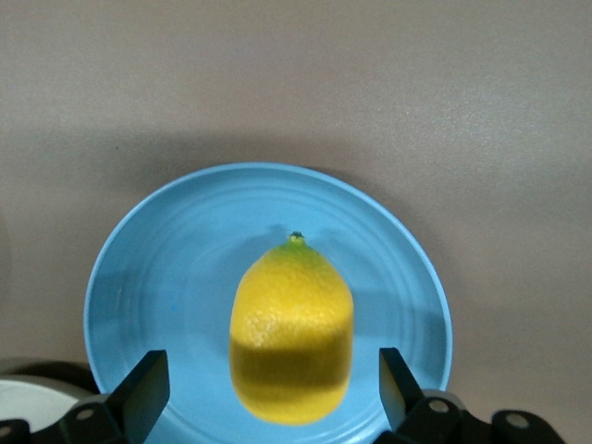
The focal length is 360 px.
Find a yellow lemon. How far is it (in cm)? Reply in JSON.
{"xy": [291, 324], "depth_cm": 14.9}
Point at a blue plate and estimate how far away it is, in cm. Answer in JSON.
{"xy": [157, 278], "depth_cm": 20.1}
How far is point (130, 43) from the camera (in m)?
0.188
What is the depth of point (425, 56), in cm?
17.7
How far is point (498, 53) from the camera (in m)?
0.174
